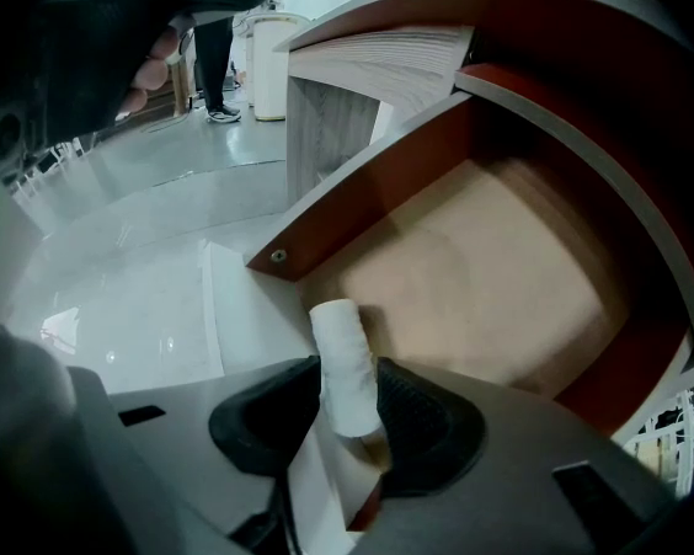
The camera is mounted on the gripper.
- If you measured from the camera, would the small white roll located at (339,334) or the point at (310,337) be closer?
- The small white roll located at (339,334)
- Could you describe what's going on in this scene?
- A gripper with black tips is holding a small white roll at the edge of an open, empty drawer. The floor is pale and shiny, and a wood-grain cabinet stands next to the drawer. Someone's dark-trousered legs and shoes can be seen in the background.
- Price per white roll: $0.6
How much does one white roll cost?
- One white roll costs $0.6.
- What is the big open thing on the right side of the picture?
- It is an open, empty drawer with reddish-brown sides and a light tan bottom.
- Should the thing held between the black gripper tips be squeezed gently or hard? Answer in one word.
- Gently
